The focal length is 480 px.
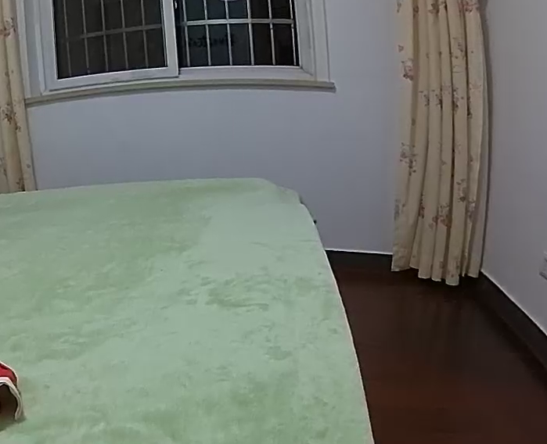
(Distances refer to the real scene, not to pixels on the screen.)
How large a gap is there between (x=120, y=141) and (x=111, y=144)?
0.046 meters

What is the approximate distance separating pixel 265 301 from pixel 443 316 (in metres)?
1.592

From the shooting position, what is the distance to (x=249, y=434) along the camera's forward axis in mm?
333

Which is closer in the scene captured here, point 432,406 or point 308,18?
point 432,406

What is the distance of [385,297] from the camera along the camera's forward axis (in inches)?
83.66

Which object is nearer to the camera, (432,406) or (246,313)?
(246,313)

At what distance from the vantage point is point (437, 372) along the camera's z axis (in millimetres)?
1499

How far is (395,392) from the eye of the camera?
4.494ft

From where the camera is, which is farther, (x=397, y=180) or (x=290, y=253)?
(x=397, y=180)

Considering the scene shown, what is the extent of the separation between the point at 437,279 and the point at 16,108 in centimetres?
224.2

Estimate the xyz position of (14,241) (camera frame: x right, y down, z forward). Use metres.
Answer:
(-0.560, 0.021, 0.949)

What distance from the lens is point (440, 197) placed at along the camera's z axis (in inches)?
87.09

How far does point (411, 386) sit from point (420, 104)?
1.346 meters

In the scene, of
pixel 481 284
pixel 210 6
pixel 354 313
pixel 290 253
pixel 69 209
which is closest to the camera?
pixel 290 253

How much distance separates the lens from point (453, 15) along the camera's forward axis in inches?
80.21

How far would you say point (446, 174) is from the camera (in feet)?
7.167

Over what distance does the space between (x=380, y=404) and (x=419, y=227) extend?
3.894ft

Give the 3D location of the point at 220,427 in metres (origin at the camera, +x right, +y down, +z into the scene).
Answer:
(-0.037, 0.154, 0.336)

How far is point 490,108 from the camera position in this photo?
7.135ft

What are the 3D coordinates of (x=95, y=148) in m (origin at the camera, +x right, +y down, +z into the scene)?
(-0.871, -0.401, 2.317)

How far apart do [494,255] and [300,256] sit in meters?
1.702

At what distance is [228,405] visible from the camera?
1.201ft

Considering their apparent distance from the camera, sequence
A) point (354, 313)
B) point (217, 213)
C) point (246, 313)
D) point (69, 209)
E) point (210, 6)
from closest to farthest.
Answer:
point (246, 313), point (217, 213), point (69, 209), point (354, 313), point (210, 6)
